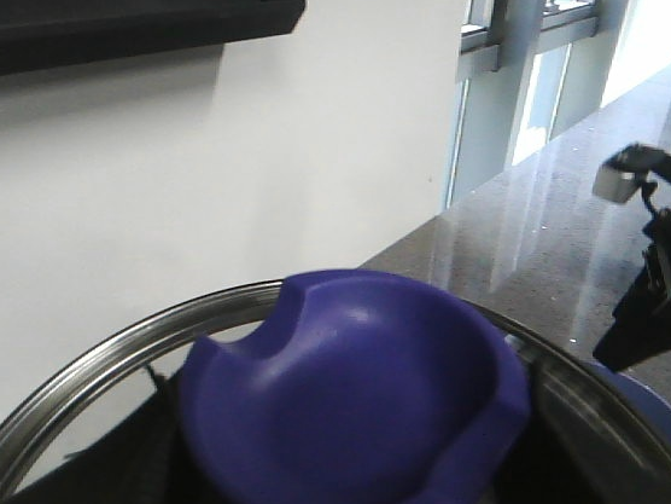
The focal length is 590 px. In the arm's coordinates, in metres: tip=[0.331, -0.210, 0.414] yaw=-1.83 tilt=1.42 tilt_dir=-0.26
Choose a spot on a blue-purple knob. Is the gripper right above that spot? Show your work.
Blue-purple knob: pixel (344, 405)
Spot straight below the gripper: (355, 405)
Offset right in the picture ≈ -0.002 m
Offset up in the picture ≈ -0.007 m
Picture right, in the arm's axes = (cos(yaw), sin(yaw)) = (cos(-1.83), sin(-1.83)) = (-0.256, -0.967)
Picture up, in the arm's axes = (-sin(yaw), cos(yaw)) = (0.967, -0.256)
Move = offset right × picture right + offset up × picture up = -0.002 × (-0.256, -0.967) + (-0.007) × (0.967, -0.256) = (-0.006, 0.004) m
New position = tip + move = (0.331, -0.210) + (-0.006, 0.004) = (0.325, -0.206) m
Distance to move = √((-0.006)² + 0.004²) = 0.007 m
Lined up (within 0.02 m)? 0.007 < 0.02, so yes
